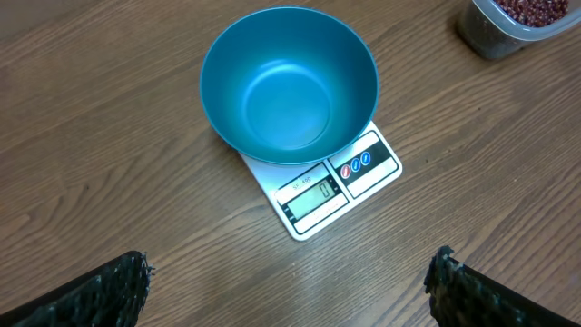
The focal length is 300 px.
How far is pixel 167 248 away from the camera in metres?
0.327

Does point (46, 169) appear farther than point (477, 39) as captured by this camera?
No

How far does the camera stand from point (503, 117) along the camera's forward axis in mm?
381

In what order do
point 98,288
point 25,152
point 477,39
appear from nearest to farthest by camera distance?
point 98,288
point 25,152
point 477,39

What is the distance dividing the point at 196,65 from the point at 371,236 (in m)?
0.313

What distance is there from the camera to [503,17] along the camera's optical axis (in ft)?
1.104

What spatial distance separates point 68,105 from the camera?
376 millimetres

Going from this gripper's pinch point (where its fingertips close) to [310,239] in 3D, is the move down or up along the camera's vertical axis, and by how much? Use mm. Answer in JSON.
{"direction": "down", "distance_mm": 51}

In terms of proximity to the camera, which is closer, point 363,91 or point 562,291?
point 363,91

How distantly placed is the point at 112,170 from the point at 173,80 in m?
0.137

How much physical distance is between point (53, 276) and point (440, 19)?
1.936ft

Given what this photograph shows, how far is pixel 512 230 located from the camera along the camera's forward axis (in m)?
0.339

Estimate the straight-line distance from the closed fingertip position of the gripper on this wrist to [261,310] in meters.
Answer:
0.249

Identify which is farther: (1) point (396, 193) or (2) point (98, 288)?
(1) point (396, 193)

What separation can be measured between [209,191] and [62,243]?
6.74 inches

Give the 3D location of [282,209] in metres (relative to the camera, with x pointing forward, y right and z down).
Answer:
(0.323, -0.009, 0.049)

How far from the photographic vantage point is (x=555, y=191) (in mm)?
354

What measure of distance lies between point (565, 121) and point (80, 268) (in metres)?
0.615

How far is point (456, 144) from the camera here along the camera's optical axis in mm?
369

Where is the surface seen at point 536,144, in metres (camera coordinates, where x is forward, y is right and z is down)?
(0.371, 0.312, -0.024)

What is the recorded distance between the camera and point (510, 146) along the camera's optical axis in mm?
369

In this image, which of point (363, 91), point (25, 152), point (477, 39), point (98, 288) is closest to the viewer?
point (98, 288)

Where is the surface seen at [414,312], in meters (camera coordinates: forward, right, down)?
(0.313, 0.132, 0.158)

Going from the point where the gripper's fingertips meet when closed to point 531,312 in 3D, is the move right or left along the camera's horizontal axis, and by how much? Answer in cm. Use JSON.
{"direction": "right", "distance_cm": 5.0}

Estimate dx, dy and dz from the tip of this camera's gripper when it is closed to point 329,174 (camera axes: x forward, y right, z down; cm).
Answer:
(23.9, 4.4, -2.2)

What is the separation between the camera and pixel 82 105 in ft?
1.234

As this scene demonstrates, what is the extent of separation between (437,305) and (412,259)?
0.854ft
